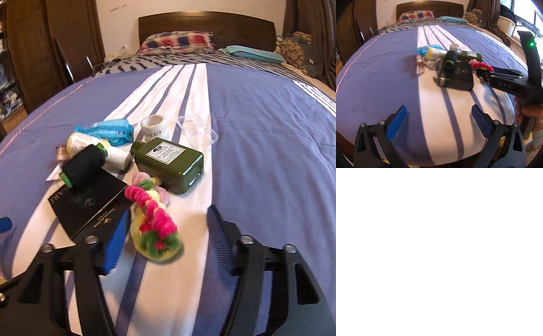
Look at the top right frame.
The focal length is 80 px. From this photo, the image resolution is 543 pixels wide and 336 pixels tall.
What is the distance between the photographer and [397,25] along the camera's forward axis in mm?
882

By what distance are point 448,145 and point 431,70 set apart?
0.159 m

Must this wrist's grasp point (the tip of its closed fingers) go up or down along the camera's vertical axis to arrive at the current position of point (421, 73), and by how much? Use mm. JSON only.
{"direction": "up", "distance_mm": 57}

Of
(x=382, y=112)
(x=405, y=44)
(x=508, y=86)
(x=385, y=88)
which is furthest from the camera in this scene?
(x=405, y=44)

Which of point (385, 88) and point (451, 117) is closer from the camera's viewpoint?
point (451, 117)

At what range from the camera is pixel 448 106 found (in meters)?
0.128

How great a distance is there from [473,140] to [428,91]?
0.389 feet

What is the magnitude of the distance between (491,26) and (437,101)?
1.533 m

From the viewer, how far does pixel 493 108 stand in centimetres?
12.4

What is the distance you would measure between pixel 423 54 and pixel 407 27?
2.541 ft

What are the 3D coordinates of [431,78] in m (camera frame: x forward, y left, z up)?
(0.170, 0.019, 0.011)

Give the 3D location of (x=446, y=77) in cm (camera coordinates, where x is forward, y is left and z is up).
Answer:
(14.6, -1.2, 1.0)

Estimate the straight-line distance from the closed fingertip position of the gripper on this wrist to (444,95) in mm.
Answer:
20

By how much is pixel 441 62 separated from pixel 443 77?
0.056 meters

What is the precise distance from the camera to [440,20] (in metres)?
1.091

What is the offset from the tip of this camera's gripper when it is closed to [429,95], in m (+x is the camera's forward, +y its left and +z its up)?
(0.010, 0.018, 0.012)

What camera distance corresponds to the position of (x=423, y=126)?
10.5 cm

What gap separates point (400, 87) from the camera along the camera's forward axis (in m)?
0.149

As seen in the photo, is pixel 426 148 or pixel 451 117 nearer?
pixel 426 148

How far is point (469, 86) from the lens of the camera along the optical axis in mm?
142

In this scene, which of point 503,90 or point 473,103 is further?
point 473,103

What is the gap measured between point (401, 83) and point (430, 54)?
3.60 inches

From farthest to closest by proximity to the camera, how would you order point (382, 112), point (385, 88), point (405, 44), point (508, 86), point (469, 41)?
1. point (469, 41)
2. point (405, 44)
3. point (385, 88)
4. point (382, 112)
5. point (508, 86)

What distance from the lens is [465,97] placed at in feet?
0.459

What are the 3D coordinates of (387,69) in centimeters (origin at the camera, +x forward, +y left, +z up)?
(18.3, 14.3, 3.7)

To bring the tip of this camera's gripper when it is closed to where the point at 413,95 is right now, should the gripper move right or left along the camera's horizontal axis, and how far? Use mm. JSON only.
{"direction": "left", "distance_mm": 49}

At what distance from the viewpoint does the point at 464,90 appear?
15.1 cm
